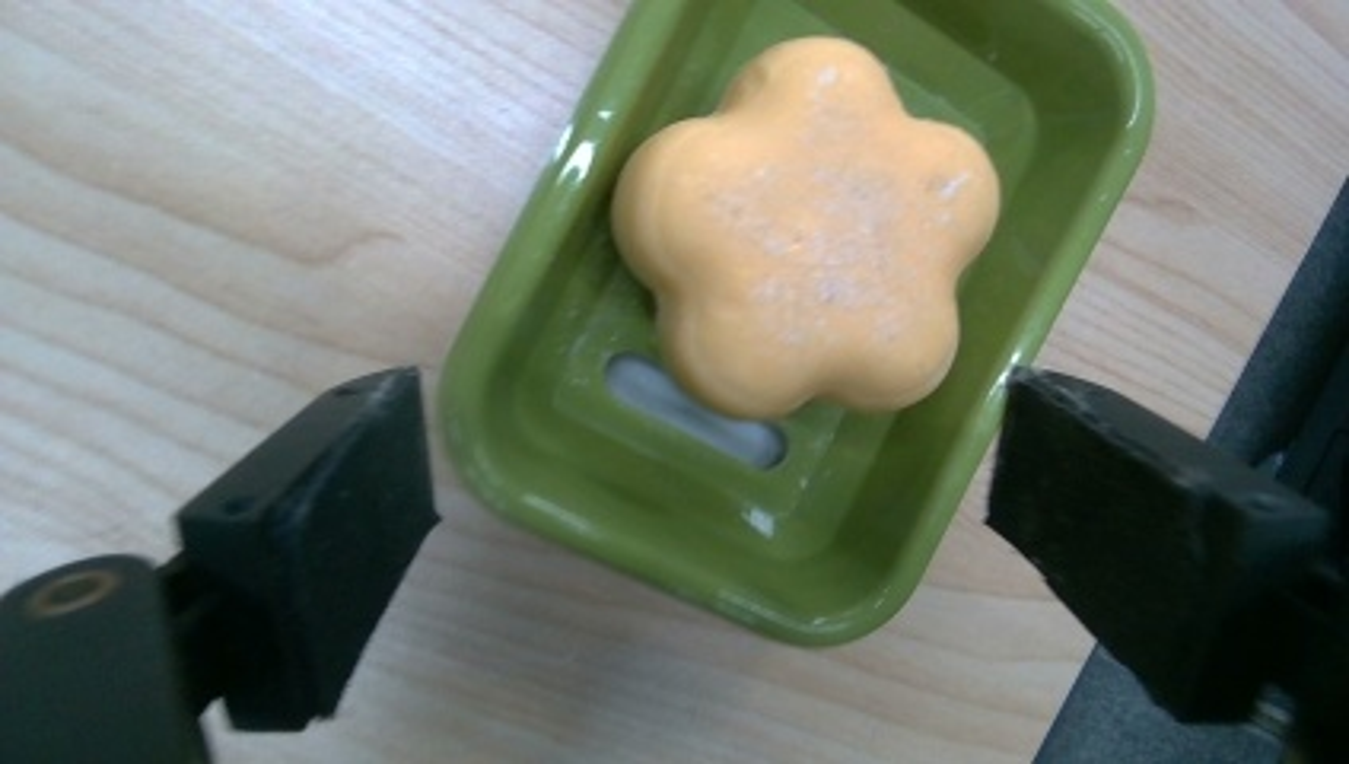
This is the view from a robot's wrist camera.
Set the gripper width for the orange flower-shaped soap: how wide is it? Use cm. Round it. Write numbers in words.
six centimetres

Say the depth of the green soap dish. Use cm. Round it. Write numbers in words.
fifteen centimetres

